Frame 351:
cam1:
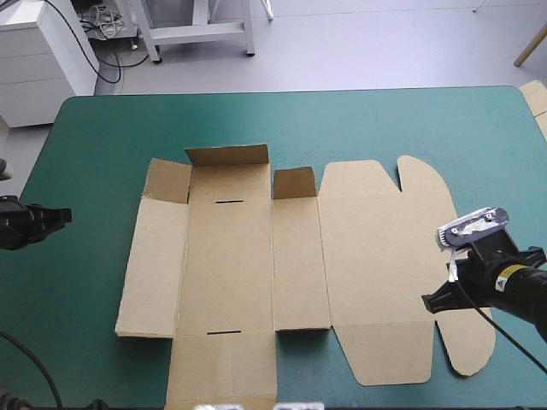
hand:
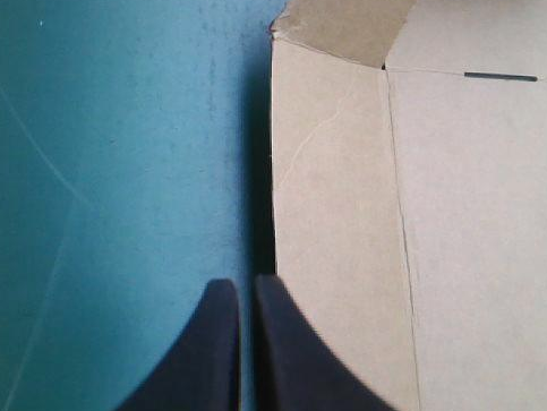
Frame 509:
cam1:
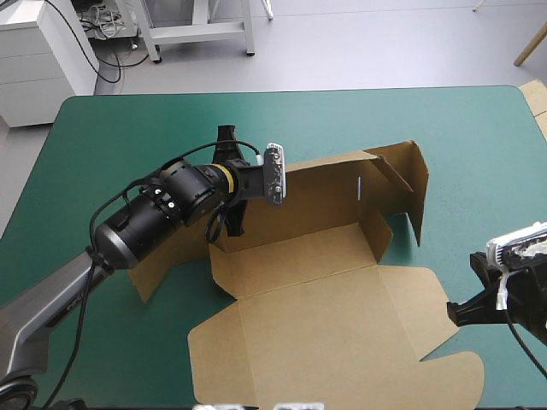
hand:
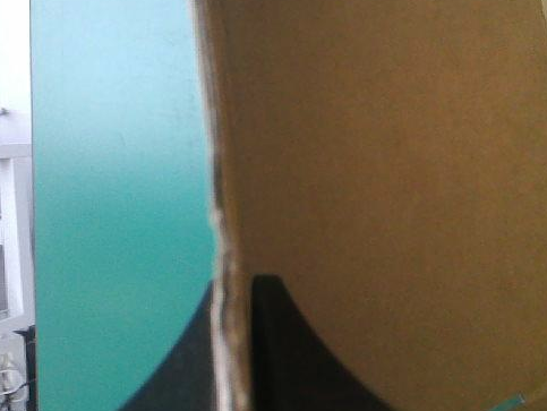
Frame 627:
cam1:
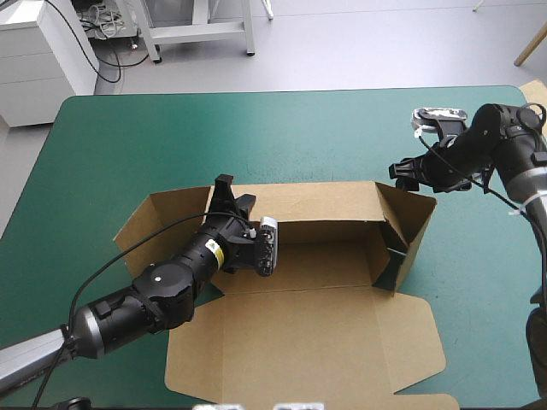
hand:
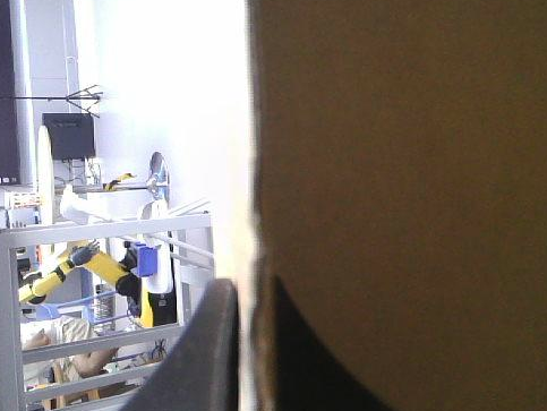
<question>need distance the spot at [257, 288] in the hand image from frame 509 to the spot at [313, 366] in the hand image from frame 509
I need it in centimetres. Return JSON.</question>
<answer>{"answer_cm": 2.9}</answer>
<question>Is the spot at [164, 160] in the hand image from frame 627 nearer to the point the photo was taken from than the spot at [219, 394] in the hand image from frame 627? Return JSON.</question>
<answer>{"answer": false}</answer>
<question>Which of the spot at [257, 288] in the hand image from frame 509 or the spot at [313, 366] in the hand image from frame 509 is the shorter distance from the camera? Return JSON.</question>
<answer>{"answer": "spot at [313, 366] in the hand image from frame 509"}</answer>
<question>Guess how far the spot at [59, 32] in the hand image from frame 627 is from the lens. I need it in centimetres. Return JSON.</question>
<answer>{"answer_cm": 347.0}</answer>
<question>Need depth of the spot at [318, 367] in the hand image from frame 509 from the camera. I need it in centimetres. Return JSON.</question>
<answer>{"answer_cm": 8.3}</answer>
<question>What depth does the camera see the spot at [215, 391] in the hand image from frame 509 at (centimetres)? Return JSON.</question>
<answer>{"answer_cm": 7.7}</answer>
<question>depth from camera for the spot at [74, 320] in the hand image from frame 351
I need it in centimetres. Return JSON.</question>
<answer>{"answer_cm": 28.8}</answer>
